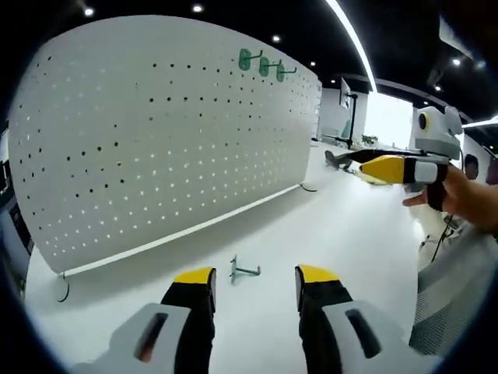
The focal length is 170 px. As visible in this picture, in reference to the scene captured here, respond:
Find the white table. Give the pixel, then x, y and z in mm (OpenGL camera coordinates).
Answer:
[342,233], at (194, -93, -309)

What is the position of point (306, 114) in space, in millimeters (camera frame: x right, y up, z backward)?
(153, 218, -415)

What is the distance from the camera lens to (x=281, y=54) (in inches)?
10.58

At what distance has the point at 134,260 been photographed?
0.199m

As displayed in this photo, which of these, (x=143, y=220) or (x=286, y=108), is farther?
(x=286, y=108)

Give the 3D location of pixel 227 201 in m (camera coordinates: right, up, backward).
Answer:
(-0.051, -0.023, -0.330)

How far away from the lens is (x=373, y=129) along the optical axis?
167.89 inches

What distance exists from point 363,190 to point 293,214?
395 millimetres

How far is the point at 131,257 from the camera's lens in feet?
0.665

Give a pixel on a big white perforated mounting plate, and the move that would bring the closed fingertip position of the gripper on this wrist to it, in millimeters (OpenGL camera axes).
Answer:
(163, 140), offset (-122, 121, -74)

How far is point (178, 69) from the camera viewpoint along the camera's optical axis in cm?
16.5

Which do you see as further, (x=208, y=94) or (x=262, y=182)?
(x=262, y=182)

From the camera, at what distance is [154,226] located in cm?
23.1

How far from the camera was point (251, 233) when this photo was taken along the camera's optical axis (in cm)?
30.4

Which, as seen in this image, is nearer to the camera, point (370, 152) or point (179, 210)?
point (370, 152)

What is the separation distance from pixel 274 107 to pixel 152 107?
24.5 cm

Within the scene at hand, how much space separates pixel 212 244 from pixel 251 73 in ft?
1.033

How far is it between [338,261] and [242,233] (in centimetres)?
18.4

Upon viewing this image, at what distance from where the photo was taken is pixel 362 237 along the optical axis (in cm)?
29.6
